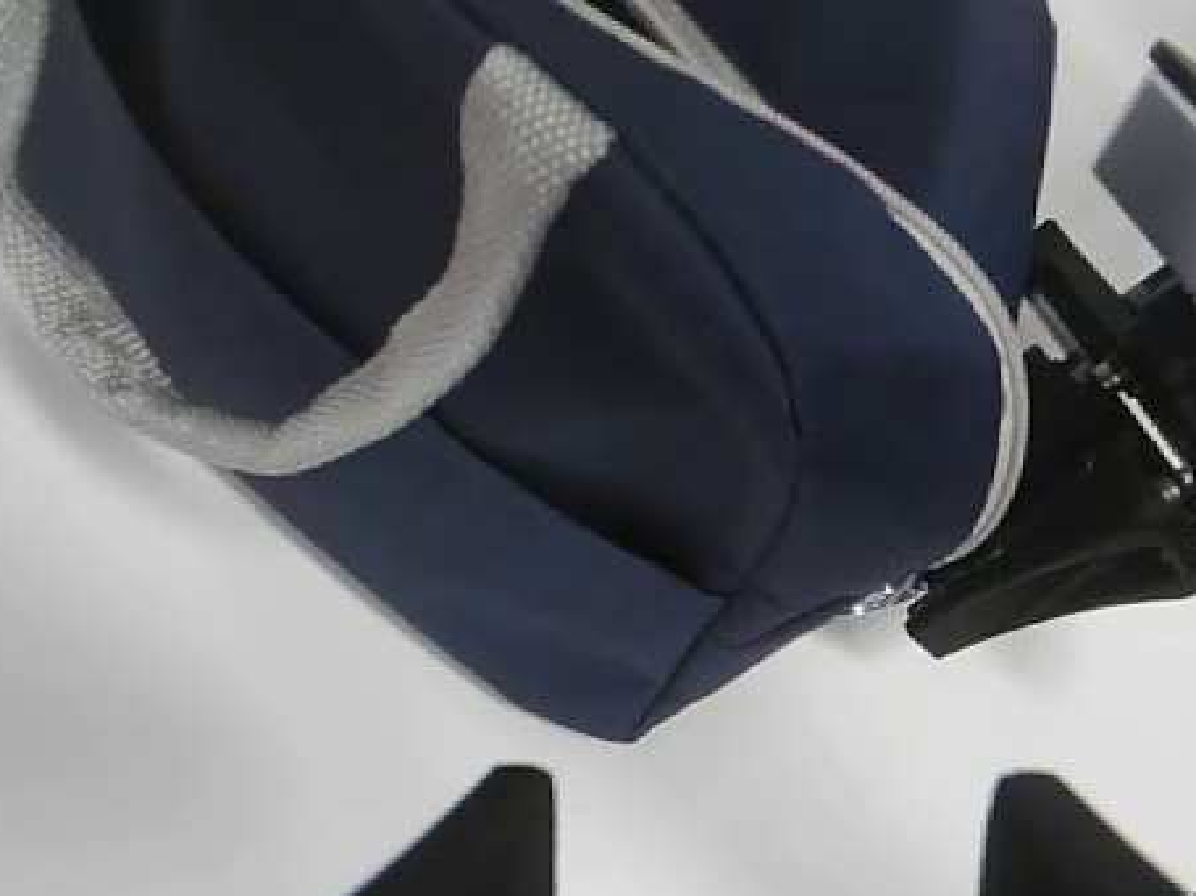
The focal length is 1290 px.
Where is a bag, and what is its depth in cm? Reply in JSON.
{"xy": [587, 316], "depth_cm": 19.9}
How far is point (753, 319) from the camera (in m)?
0.19
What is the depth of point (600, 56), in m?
0.18
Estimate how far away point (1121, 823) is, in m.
0.38
